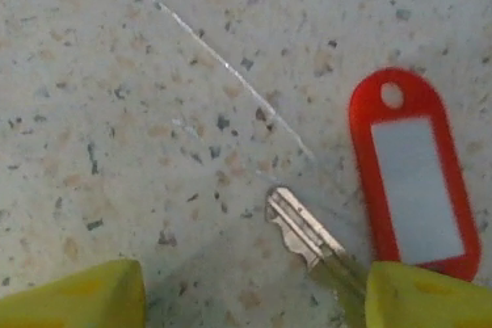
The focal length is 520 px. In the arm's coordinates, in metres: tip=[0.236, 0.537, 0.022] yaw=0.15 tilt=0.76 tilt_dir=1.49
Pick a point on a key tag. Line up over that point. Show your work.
Key tag: at (407, 158)
Where the gripper would land: (247, 284)
Error right in the picture: about 0.034 m
Error up in the picture: about 0.025 m
Picture right, in the arm's axes = (cos(yaw), sin(yaw)) = (cos(0.15), sin(0.15)) = (0.989, 0.149)
Picture up, in the arm's axes = (-sin(yaw), cos(yaw)) = (-0.149, 0.989)
Move = error right * picture right + error up * picture up = 0.034 * (0.989, 0.149) + 0.025 * (-0.149, 0.989) = (0.030, 0.030) m
Goal = tip + move = (0.236, 0.537) + (0.030, 0.030) = (0.266, 0.567) m
Distance to move = sqrt(0.030^2 + 0.030^2) = 0.042 m
Lined up already (within 0.02 m)? 0.042 >= 0.02, so no
